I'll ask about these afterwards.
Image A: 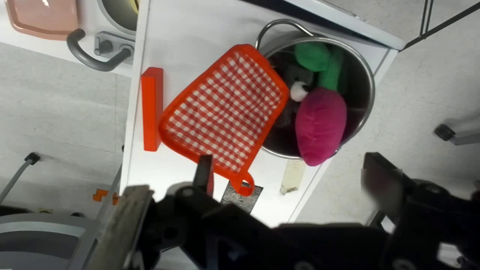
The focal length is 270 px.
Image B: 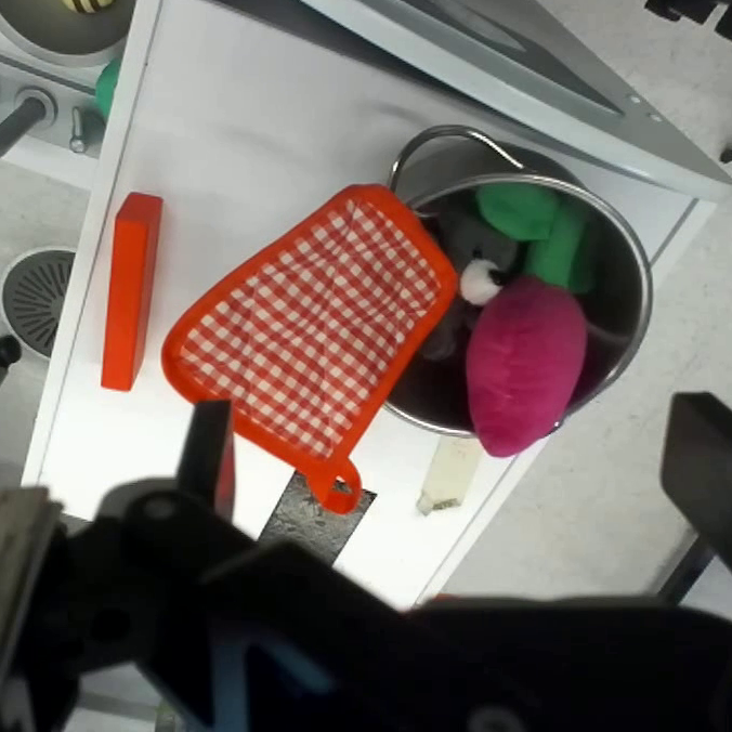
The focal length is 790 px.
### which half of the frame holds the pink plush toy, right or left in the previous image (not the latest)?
right

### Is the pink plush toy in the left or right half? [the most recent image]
right

